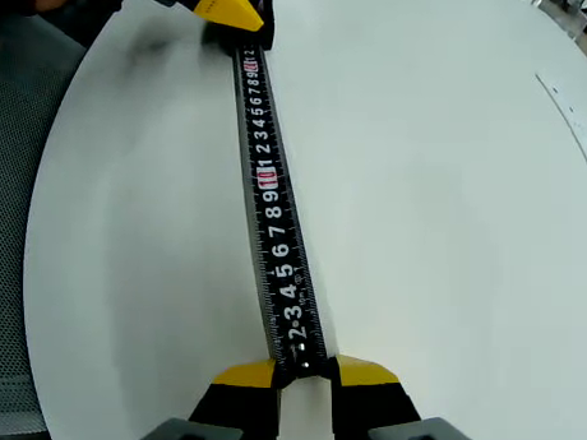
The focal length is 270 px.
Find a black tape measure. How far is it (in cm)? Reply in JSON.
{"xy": [278, 250], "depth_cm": 12.5}
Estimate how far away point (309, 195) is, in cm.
15.2
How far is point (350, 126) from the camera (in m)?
0.166
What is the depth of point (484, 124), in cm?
17.2
